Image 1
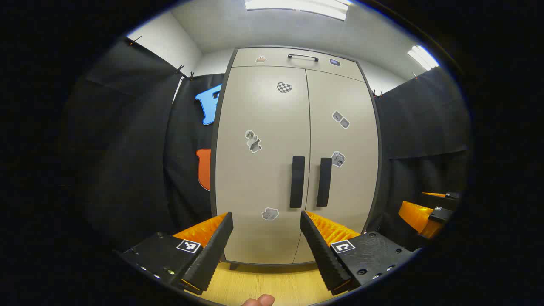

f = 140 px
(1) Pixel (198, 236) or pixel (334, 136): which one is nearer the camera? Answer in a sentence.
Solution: Between pixel (198, 236) and pixel (334, 136), the one more in the foreground is pixel (198, 236).
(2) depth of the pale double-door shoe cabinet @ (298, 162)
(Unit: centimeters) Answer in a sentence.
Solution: The camera sees the pale double-door shoe cabinet @ (298, 162) at a depth of 30.8 centimetres.
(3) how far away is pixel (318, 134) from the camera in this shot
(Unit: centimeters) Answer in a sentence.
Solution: The distance from the camera to pixel (318, 134) is 34.2 centimetres.
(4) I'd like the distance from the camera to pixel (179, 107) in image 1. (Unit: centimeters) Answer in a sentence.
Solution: The depth at pixel (179, 107) in image 1 is 74.4 centimetres.
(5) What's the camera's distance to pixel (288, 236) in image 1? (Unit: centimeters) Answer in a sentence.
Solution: The distance from the camera to pixel (288, 236) in image 1 comes out to 33.6 centimetres.
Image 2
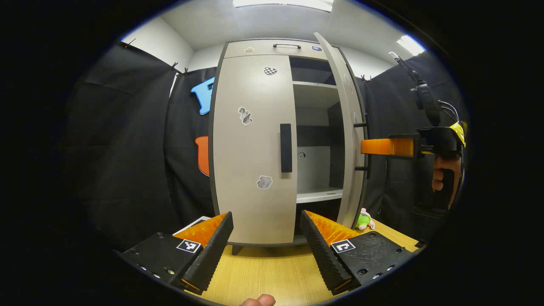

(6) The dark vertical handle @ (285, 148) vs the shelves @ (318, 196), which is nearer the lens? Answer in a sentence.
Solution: Of the dark vertical handle @ (285, 148) and the shelves @ (318, 196), the lower depth value goes to the dark vertical handle.
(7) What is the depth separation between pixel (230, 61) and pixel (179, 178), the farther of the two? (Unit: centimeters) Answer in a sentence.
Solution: How much farther pixel (179, 178) is than pixel (230, 61) from the camera: 40.1 centimetres.
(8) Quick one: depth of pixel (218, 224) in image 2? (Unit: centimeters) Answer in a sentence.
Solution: Measured from the camera, pixel (218, 224) in image 2 is 10.7 centimetres away.
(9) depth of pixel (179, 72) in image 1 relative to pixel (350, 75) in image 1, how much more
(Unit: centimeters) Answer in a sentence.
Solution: The distance from the camera to pixel (179, 72) in image 1 exceeds that to pixel (350, 75) in image 1 by 29.2 centimetres.
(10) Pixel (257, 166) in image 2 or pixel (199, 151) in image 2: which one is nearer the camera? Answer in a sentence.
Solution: Between pixel (257, 166) in image 2 and pixel (199, 151) in image 2, the one closer to the camera is pixel (257, 166) in image 2.
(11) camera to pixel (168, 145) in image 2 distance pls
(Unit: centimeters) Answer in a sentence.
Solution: The estimated depth of pixel (168, 145) in image 2 from the camera is 74.5 centimetres.
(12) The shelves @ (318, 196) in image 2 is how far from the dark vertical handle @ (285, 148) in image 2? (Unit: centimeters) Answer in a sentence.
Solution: The actual distance between the dark vertical handle @ (285, 148) in image 2 and the shelves @ (318, 196) in image 2 is close to 26.4 centimetres.
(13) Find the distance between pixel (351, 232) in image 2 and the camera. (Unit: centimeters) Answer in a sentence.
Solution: The distance between the lens and pixel (351, 232) in image 2 is 8.2 centimetres.
